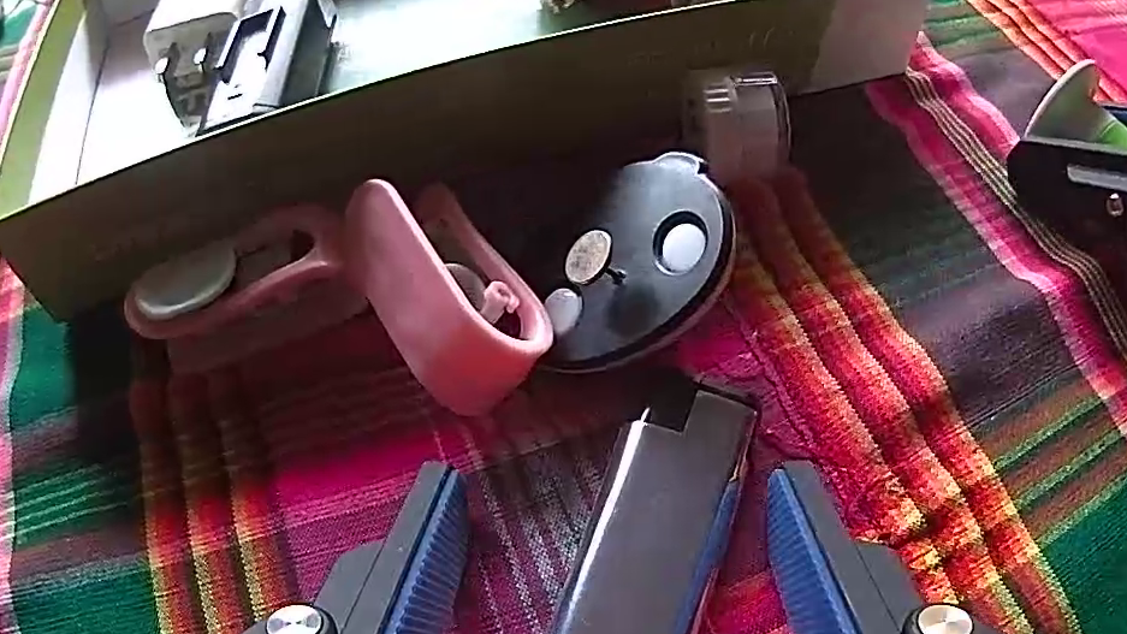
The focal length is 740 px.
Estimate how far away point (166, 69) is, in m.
0.183
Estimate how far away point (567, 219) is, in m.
0.144
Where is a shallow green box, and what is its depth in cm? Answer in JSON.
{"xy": [422, 148], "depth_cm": 15.2}
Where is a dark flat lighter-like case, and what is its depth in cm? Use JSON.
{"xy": [633, 605], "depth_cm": 10.7}
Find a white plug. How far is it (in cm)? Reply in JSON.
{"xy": [200, 22], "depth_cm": 18.5}
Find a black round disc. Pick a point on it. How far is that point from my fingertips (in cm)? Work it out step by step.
Where the fingertips would meet: at (610, 483), depth ≈ 13.1 cm
Black round disc: at (645, 262), depth ≈ 13.0 cm
Ahead = object depth - fingertip depth = 13.0 - 13.1 = -0.1 cm
Right of the fingertips ≈ 0.6 cm
Down from the fingertips ≈ -4.0 cm
Straight-line distance = √(ahead² + right² + down²) = √((-0.1)² + 0.6² + (-4.0)²) = 4.0 cm
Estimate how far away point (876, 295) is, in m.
0.154
